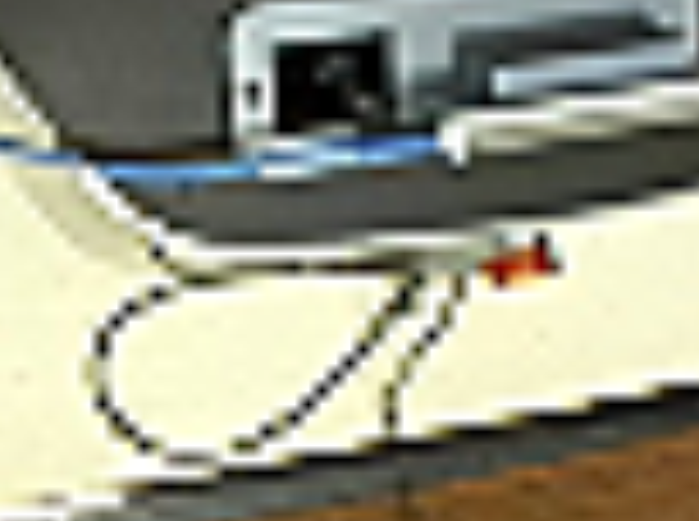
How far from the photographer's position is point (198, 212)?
38.8cm

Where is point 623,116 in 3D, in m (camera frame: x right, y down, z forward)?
(0.087, -0.046, 0.403)

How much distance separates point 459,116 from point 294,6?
0.198ft

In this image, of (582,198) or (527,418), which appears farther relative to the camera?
(527,418)

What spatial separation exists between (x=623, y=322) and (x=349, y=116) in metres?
0.56

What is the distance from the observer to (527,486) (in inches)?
36.66

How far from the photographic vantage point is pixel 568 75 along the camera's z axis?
393 mm

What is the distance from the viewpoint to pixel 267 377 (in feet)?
2.69

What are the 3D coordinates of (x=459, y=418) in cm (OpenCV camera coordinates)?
(7.8, 11.4, 89.1)

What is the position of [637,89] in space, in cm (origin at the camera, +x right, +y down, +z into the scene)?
(9.1, -5.4, 40.0)

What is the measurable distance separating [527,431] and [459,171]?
534 mm

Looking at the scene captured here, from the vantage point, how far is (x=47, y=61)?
0.36 m

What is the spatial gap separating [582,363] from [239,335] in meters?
0.27

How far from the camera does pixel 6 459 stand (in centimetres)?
78.5

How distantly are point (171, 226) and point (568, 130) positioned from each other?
0.13 m

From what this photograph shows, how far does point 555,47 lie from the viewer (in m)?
0.42

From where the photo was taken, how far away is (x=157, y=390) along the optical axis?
0.80 m

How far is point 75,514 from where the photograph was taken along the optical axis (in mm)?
806

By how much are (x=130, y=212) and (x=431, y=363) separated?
19.84 inches
